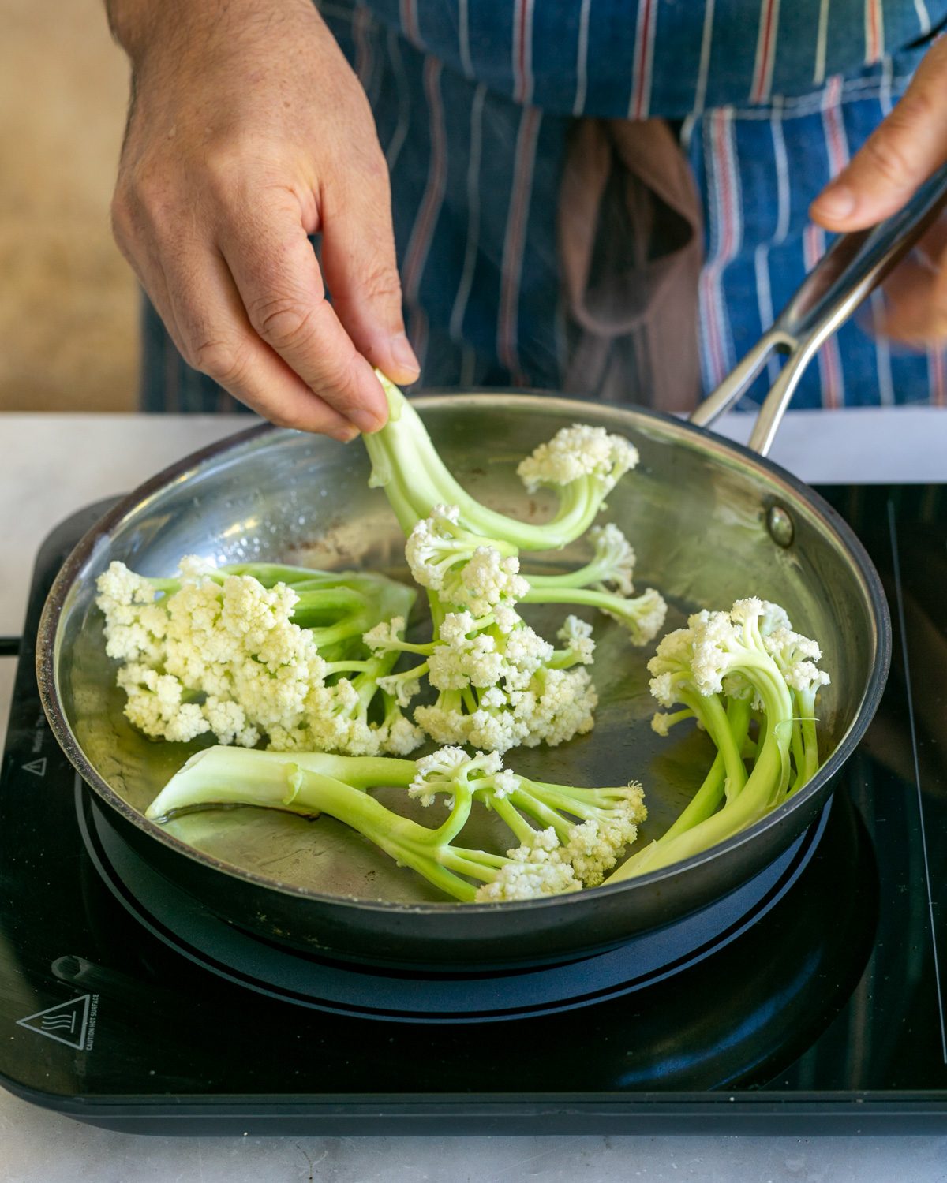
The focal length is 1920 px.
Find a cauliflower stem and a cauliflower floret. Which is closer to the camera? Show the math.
Cauliflower stem: pixel (417, 846), depth ≈ 54.2 cm
Cauliflower floret: pixel (579, 458), depth ≈ 62.8 cm
Comparison: 54.2 < 62.8
Closer: cauliflower stem
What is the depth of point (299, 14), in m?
0.622
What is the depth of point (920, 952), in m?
0.533
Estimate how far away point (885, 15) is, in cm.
68.4
